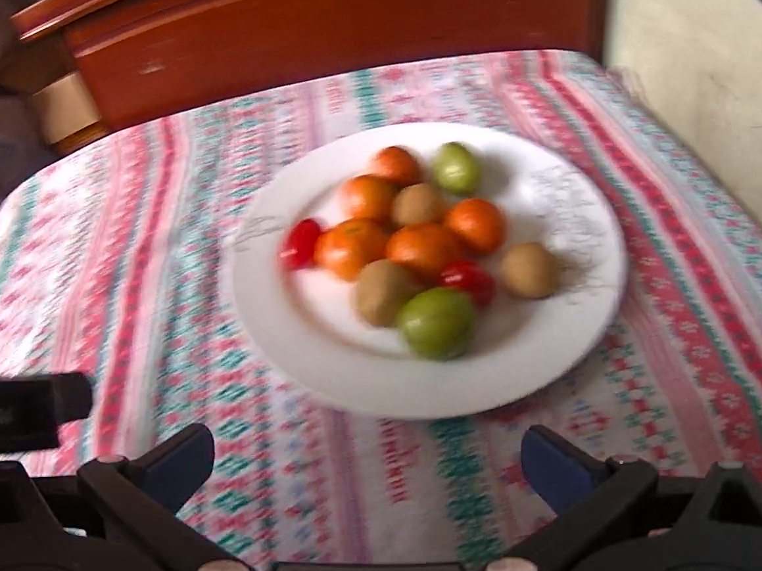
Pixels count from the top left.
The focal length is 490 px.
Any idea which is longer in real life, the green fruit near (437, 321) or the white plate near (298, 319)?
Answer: the white plate
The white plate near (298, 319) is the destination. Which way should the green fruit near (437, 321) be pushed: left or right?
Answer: left
